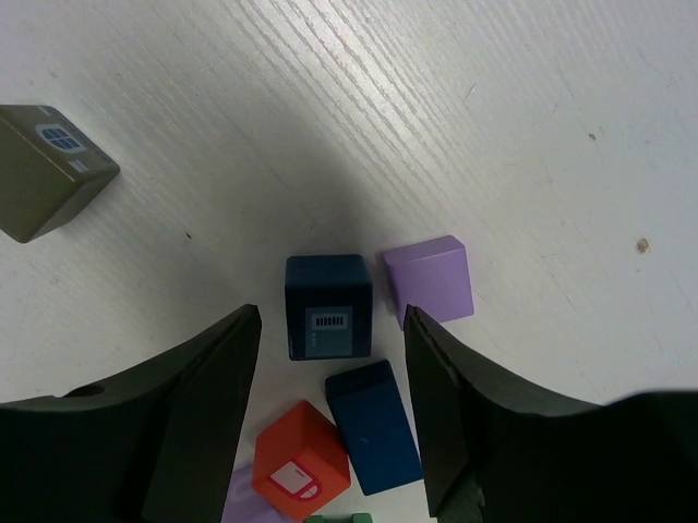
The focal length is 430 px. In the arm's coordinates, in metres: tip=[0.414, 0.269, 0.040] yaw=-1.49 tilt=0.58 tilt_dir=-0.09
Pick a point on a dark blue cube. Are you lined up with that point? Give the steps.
Dark blue cube: at (328, 306)
Where the gripper would land: (331, 315)
Error right in the picture ~ -0.001 m
Error up in the picture ~ 0.005 m
Picture right, in the arm's axes = (cos(yaw), sin(yaw)) = (cos(-1.49), sin(-1.49)) = (0.081, -0.997)
Picture up, in the arm's axes = (-sin(yaw), cos(yaw)) = (0.997, 0.081)
Move = error right * picture right + error up * picture up = -0.001 * (0.081, -0.997) + 0.005 * (0.997, 0.081) = (0.005, 0.001) m
Goal = tip + move = (0.414, 0.269) + (0.005, 0.001) = (0.419, 0.270) m
Distance to move = sqrt(0.005**2 + 0.001**2) = 0.005 m
Lined up (within 0.02 m)? 0.005 < 0.02, so yes
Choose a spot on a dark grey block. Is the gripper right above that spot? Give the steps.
Dark grey block: at (49, 169)
Where the gripper would land: (331, 315)
Error right in the picture ~ -0.079 m
Error up in the picture ~ 0.052 m
Picture right, in the arm's axes = (cos(yaw), sin(yaw)) = (cos(-1.49), sin(-1.49)) = (0.081, -0.997)
Picture up, in the arm's axes = (-sin(yaw), cos(yaw)) = (0.997, 0.081)
Move = error right * picture right + error up * picture up = -0.079 * (0.081, -0.997) + 0.052 * (0.997, 0.081) = (0.045, 0.083) m
Goal = tip + move = (0.414, 0.269) + (0.045, 0.083) = (0.459, 0.352) m
Distance to move = sqrt(0.045**2 + 0.083**2) = 0.094 m
Lined up (within 0.02 m)? 0.094 >= 0.02, so no
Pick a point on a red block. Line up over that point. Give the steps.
Red block: at (301, 462)
Where the gripper would land: (331, 315)
Error right in the picture ~ -0.012 m
Error up in the picture ~ -0.062 m
Picture right, in the arm's axes = (cos(yaw), sin(yaw)) = (cos(-1.49), sin(-1.49)) = (0.081, -0.997)
Picture up, in the arm's axes = (-sin(yaw), cos(yaw)) = (0.997, 0.081)
Move = error right * picture right + error up * picture up = -0.012 * (0.081, -0.997) + (-0.062) * (0.997, 0.081) = (-0.063, 0.007) m
Goal = tip + move = (0.414, 0.269) + (-0.063, 0.007) = (0.351, 0.276) m
Distance to move = sqrt((-0.063)**2 + 0.007**2) = 0.063 m
Lined up before moving (within 0.02 m)? 0.063 >= 0.02, so no
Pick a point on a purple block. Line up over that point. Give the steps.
Purple block: at (429, 280)
Where the gripper would land: (331, 315)
Error right in the picture ~ 0.038 m
Error up in the picture ~ 0.008 m
Picture right, in the arm's axes = (cos(yaw), sin(yaw)) = (cos(-1.49), sin(-1.49)) = (0.081, -0.997)
Picture up, in the arm's axes = (-sin(yaw), cos(yaw)) = (0.997, 0.081)
Move = error right * picture right + error up * picture up = 0.038 * (0.081, -0.997) + 0.008 * (0.997, 0.081) = (0.011, -0.037) m
Goal = tip + move = (0.414, 0.269) + (0.011, -0.037) = (0.425, 0.232) m
Distance to move = sqrt(0.011**2 + (-0.037)**2) = 0.039 m
Lined up before moving (within 0.02 m)? 0.039 >= 0.02, so no
